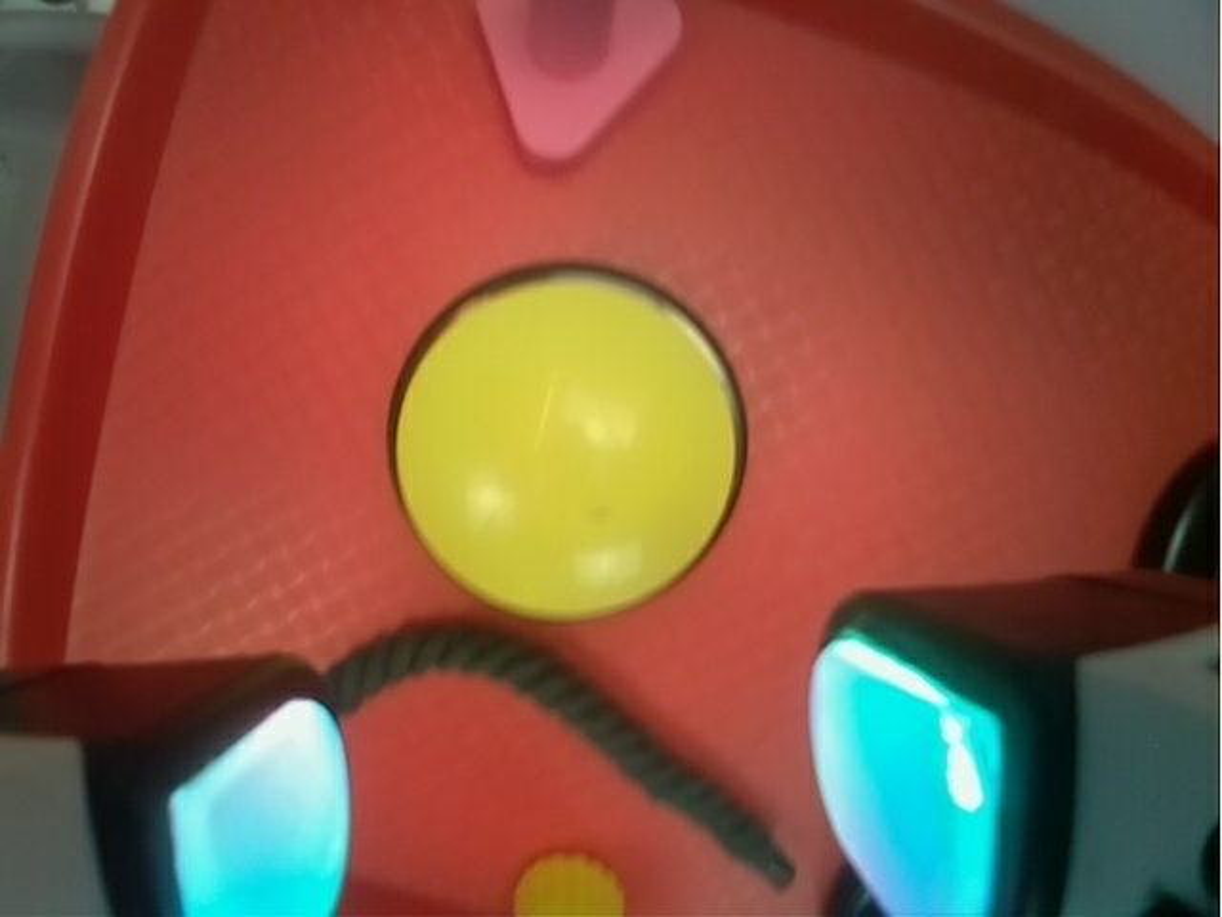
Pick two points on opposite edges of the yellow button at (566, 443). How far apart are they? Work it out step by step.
Actual span ≈ 7.2 cm
Opposite edges: (392, 443), (743, 443)
Span in pixels = 743 − 392 = 351 px
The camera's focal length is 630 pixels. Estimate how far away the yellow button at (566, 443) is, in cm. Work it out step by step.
Distance from the camera = focal length × actual span / span in pixels = 630 × 7.2 / 351 = 12.9 cm
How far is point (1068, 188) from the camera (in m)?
0.15
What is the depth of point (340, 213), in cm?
15.3
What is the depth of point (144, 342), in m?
0.16
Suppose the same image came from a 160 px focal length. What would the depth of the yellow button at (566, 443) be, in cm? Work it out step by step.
Distance from the camera = focal length × actual span / span in pixels = 160 × 7.2 / 351 = 3.3 cm
